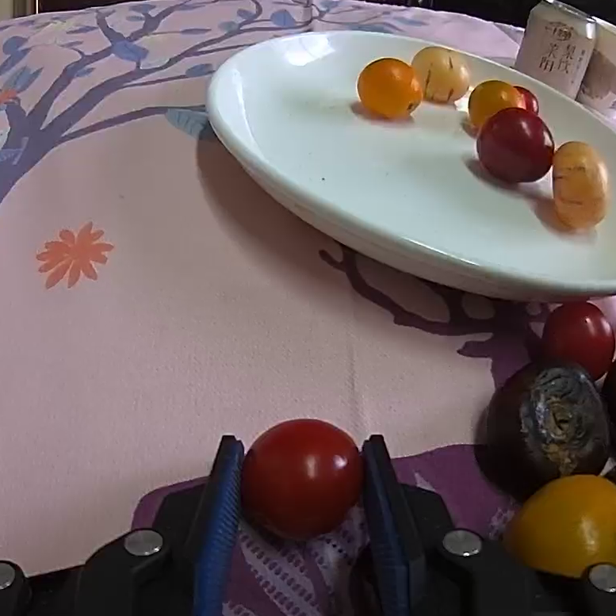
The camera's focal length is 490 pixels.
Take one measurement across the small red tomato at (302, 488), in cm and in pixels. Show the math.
Real size ≈ 3.0 cm
Edges: (302, 418), (302, 541)
Size in the image = 541 − 418 = 123 px
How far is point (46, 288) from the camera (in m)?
0.17
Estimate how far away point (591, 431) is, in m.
0.13
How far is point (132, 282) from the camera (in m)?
0.17
